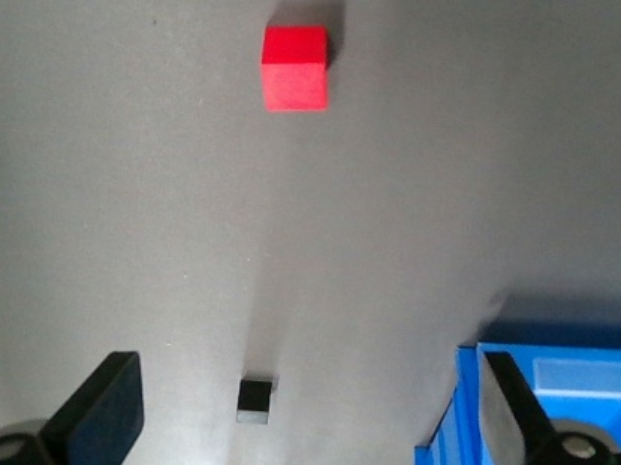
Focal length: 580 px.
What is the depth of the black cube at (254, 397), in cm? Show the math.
Physical size ≈ 4.9 cm
Endpoints: (251, 423), (257, 378)
Size in pixels = sqrt((257 - 251)^2 + (423 - 378)^2) = 45 px
Distance from the camera = focal length * physical size / size in pixels = 580 * 4.9 / 45 = 63.2 cm
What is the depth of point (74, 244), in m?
0.477
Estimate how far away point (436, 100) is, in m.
0.379
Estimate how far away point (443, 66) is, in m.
0.361
